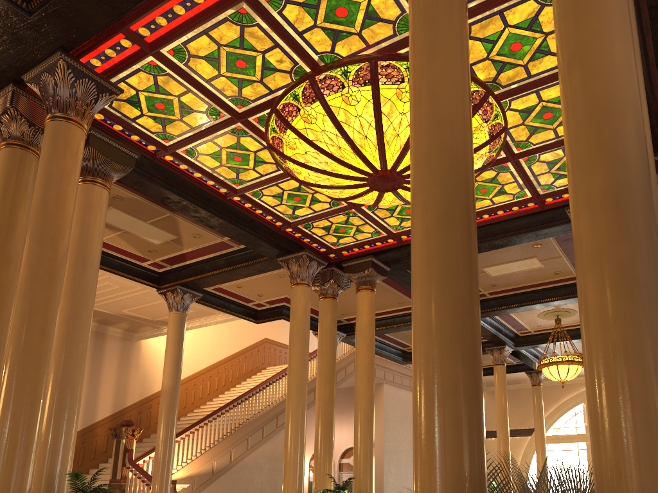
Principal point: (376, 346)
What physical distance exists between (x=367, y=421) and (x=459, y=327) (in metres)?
6.88

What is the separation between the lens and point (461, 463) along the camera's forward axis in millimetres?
2524

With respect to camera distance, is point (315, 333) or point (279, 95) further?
point (315, 333)

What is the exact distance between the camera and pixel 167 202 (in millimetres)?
7988

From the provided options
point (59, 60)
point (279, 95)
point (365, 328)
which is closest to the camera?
point (59, 60)

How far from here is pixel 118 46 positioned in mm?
5533

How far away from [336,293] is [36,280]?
602cm

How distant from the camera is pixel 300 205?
867 centimetres

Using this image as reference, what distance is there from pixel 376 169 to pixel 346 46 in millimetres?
1455

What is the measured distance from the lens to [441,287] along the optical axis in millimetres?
2732

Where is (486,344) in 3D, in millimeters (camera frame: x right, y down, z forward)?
(3445, -47, 16919)

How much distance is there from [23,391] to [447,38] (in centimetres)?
423

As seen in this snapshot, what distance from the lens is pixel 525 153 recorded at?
7316 mm

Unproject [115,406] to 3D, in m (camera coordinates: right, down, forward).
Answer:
(-7.12, 1.67, 15.53)

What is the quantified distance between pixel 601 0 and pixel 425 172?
1.11m

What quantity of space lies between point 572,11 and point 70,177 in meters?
4.60

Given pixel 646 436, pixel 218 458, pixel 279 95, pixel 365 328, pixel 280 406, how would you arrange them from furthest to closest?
pixel 280 406
pixel 218 458
pixel 365 328
pixel 279 95
pixel 646 436

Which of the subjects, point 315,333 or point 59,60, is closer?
point 59,60

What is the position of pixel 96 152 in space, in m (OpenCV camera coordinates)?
(-3.18, -2.21, 6.36)

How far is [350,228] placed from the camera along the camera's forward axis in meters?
9.45

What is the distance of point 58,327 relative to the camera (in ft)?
19.7

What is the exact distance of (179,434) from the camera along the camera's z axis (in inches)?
495

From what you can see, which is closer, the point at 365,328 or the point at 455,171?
the point at 455,171
